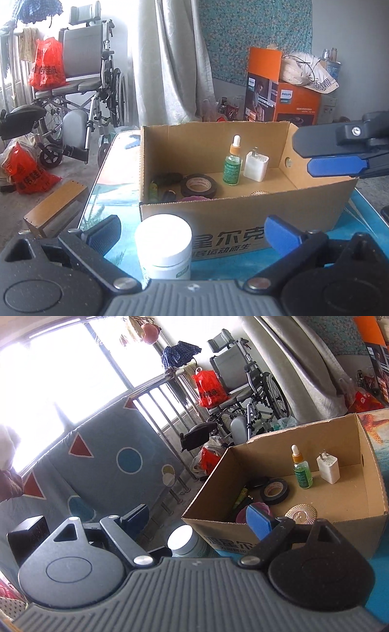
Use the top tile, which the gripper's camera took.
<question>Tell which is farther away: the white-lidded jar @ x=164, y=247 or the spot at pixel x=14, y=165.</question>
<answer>The spot at pixel x=14, y=165 is farther.</answer>
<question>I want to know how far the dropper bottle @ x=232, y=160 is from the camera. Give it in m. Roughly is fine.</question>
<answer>Somewhere near 0.43 meters.</answer>
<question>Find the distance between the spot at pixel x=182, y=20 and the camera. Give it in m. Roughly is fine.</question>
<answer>Approximately 1.15 meters.</answer>
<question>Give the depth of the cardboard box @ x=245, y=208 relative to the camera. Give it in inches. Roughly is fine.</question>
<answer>It's roughly 10 inches from the lens.</answer>
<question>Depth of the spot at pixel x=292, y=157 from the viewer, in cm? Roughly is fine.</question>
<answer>46 centimeters or so.</answer>
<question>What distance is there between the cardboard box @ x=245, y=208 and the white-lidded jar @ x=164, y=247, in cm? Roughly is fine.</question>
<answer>approx 11 centimeters</answer>
